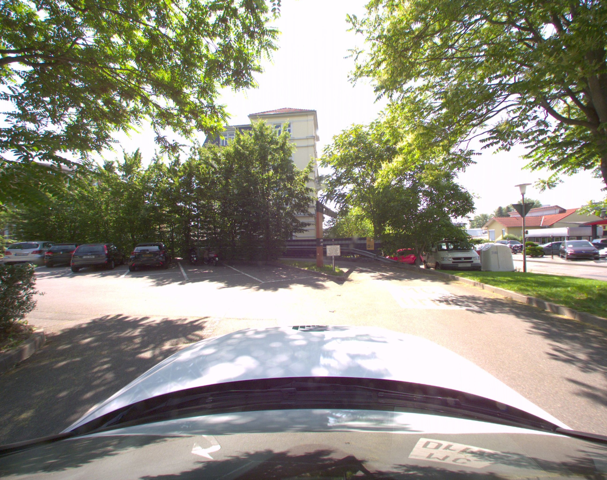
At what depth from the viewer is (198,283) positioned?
8.68 m

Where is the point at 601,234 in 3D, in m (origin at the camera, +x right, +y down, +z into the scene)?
(42.45, -0.52, 32.79)

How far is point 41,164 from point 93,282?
23.1ft

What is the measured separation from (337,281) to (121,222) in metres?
16.3

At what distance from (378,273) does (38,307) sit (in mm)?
10005

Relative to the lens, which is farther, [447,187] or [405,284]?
[447,187]

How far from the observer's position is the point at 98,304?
602cm

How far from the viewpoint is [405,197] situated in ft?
38.6

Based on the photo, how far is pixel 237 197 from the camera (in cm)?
1257

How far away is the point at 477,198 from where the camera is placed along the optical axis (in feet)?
41.8

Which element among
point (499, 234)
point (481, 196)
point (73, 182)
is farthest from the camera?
point (499, 234)

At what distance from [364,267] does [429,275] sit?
346cm

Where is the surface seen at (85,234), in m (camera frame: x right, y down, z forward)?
(-17.31, -0.36, 17.71)

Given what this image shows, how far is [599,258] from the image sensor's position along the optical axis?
63.8 feet

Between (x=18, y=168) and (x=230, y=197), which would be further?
(x=230, y=197)

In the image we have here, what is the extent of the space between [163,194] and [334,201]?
1120cm

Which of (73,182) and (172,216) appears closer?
(73,182)

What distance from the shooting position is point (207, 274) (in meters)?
10.5

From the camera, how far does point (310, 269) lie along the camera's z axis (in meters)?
10.7

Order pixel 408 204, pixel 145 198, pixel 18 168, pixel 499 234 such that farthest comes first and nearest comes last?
pixel 499 234, pixel 145 198, pixel 408 204, pixel 18 168

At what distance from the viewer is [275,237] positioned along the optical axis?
13.6 metres

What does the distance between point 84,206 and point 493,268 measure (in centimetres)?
1622

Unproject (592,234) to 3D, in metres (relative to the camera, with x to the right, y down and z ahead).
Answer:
(35.96, -0.47, 28.67)
